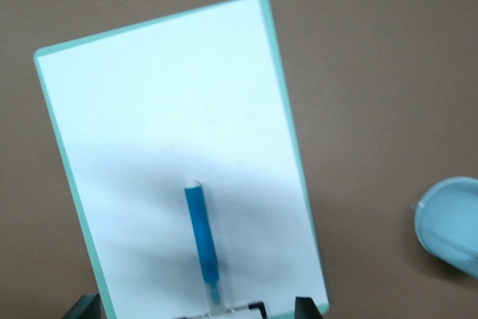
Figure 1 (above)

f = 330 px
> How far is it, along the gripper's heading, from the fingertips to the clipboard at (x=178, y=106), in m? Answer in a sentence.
Looking down the gripper's axis, the fingertips are behind the clipboard at (x=178, y=106) by 0.159m.
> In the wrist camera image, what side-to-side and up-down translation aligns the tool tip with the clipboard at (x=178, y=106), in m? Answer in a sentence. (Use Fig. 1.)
Aiming the tool tip at the clipboard at (x=178, y=106) without moving forward requires 0.029m to the left and 0.115m up.
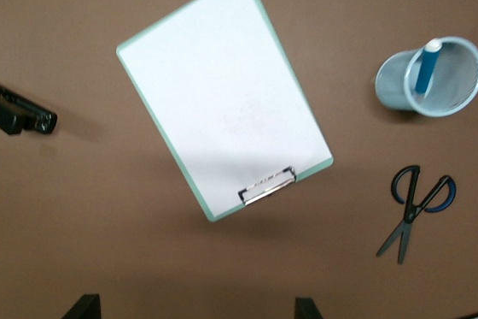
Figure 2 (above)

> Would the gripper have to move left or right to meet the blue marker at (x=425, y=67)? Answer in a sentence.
Relative to my fingers, the blue marker at (x=425, y=67) is on my right.
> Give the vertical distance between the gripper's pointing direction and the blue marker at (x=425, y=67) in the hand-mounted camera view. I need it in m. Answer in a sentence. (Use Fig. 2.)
In the wrist view, the vertical jog that puts the tool tip in line with the blue marker at (x=425, y=67) is 0.173m up.
